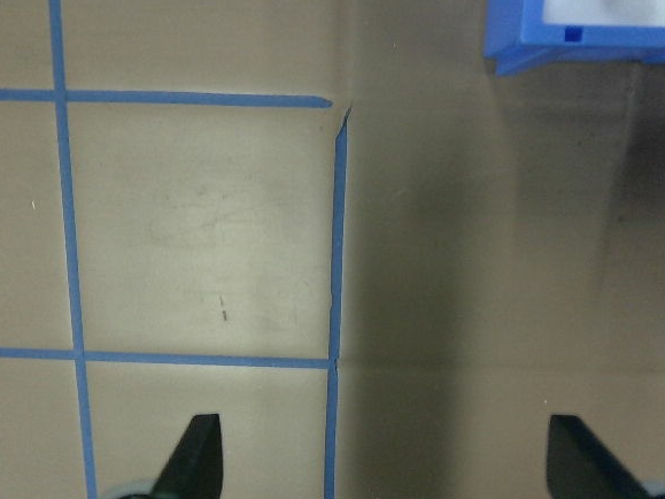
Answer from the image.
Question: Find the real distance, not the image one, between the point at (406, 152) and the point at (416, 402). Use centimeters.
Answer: Approximately 23.3 centimeters.

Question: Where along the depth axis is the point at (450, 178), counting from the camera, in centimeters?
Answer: Approximately 45.7 centimeters.

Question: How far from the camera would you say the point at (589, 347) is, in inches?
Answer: Approximately 19.1 inches.

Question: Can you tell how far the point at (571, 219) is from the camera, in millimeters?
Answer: Approximately 461 millimeters.

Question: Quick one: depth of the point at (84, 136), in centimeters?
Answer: Approximately 45.8 centimeters.

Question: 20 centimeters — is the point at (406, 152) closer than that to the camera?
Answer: No.

